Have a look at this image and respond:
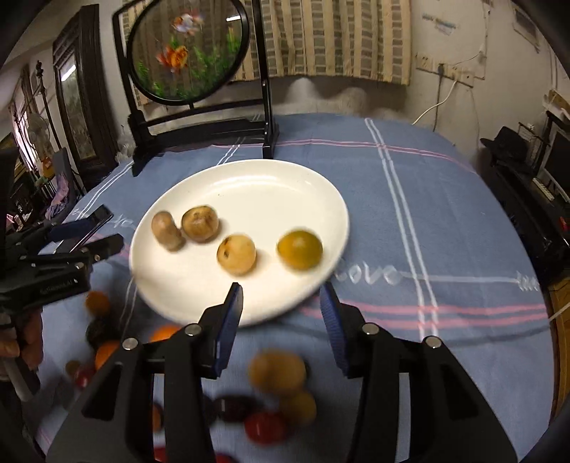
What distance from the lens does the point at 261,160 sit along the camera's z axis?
1.041 feet

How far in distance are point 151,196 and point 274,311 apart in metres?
0.322

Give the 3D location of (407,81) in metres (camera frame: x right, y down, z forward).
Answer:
(0.495, -0.600, 0.608)

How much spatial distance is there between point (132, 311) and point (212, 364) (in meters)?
0.194

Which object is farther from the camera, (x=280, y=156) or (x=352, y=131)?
(x=352, y=131)

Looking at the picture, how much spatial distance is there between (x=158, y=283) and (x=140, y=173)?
0.371 m

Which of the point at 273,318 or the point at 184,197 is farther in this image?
the point at 184,197

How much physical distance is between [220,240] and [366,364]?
215mm

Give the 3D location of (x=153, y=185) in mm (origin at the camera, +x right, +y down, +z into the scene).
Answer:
(-254, -92, 371)

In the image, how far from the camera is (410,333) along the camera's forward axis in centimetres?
15.0

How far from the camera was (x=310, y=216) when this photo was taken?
0.839 feet

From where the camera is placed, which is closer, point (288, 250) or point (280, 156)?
point (288, 250)

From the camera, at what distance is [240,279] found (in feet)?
0.686

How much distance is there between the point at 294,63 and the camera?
761 millimetres

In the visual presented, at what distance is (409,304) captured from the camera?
0.166m

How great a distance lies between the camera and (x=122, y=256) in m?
0.237

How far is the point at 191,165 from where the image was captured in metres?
0.400

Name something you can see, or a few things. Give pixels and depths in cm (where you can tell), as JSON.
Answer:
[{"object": "blurred yellow-orange round fruit", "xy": [277, 372], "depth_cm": 12.3}, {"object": "blue checked tablecloth", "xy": [445, 214], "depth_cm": 23.4}, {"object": "white round ceramic plate", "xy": [249, 178], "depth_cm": 31.8}, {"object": "small red glossy fruit", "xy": [265, 427]}, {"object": "black-framed round goldfish screen", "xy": [189, 53]}]
